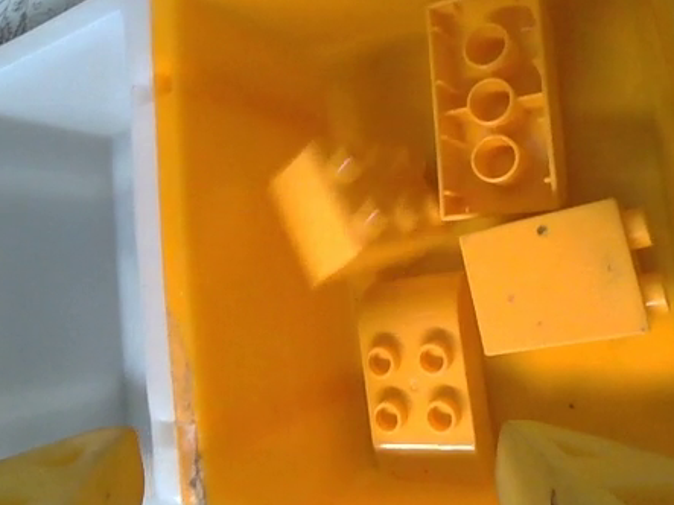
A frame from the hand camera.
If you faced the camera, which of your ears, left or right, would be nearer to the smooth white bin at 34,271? right
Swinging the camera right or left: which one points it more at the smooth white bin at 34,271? left
